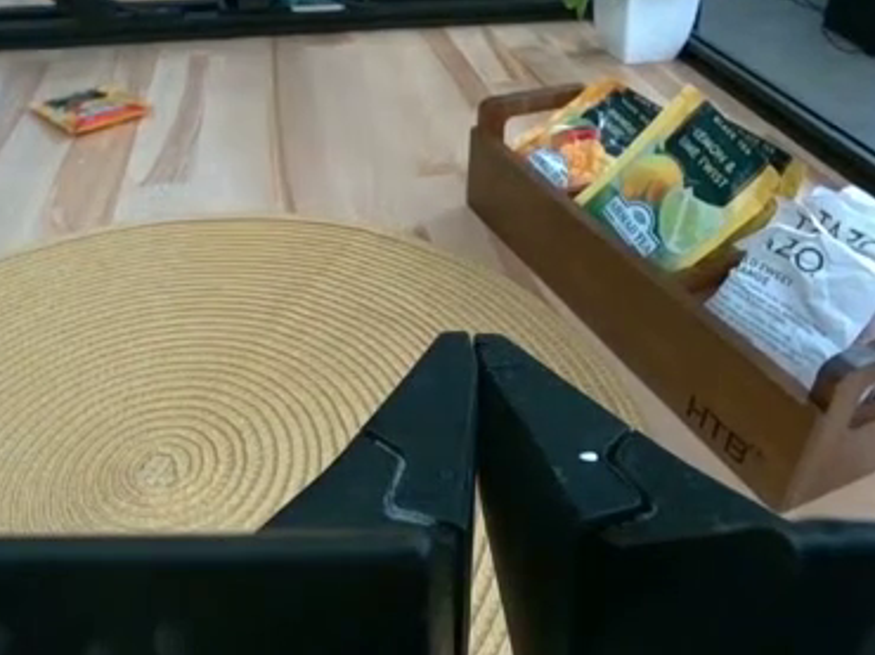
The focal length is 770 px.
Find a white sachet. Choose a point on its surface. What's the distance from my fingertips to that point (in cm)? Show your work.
Where the fingertips would meet: at (487, 378), depth ≈ 10.9 cm
White sachet: at (802, 294), depth ≈ 27.6 cm
Forward = object depth - fingertip depth = 27.6 - 10.9 = 16.7 cm
Right of the fingertips ≈ 13.1 cm
Down from the fingertips ≈ -0.1 cm
Distance = √(forward² + right² + down²) = √(16.7² + 13.1² + (-0.1)²) = 21.2 cm
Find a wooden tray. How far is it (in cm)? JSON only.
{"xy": [802, 441], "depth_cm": 25.8}
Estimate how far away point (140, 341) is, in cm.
34.5
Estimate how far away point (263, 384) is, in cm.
32.2
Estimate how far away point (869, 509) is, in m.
0.27
